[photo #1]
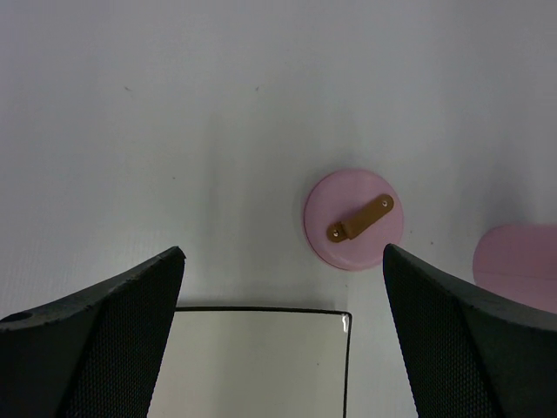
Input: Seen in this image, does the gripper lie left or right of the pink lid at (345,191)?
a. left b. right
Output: a
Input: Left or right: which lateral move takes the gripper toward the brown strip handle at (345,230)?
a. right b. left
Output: a
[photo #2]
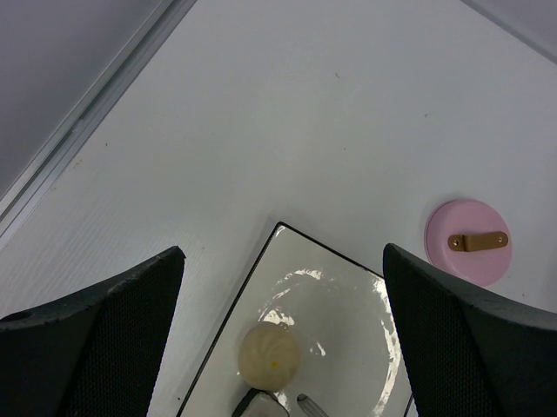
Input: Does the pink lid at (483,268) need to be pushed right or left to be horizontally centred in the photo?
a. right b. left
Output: b
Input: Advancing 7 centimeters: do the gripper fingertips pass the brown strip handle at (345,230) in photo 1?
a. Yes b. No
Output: b
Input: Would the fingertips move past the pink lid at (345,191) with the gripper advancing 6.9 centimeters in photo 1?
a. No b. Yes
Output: a
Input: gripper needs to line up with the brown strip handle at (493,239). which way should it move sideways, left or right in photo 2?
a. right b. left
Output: a
